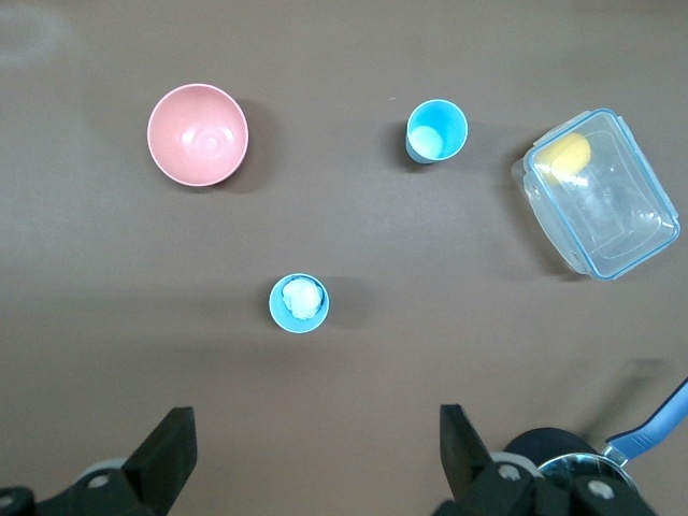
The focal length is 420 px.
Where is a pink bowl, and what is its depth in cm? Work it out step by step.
Pixel: (197, 124)
Endpoints: (162, 99), (234, 171)
Apparent size = √((234 − 162)² + (171 − 99)²) = 102 px
True size ≈ 13.0 cm
Depth = focal length × true size ÷ apparent size = 420 × 13.0 ÷ 102 = 53.5 cm
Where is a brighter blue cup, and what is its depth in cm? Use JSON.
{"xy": [438, 124], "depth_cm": 57.8}
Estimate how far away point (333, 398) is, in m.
0.618
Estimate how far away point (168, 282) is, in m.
0.608
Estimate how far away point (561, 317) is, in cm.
61.2
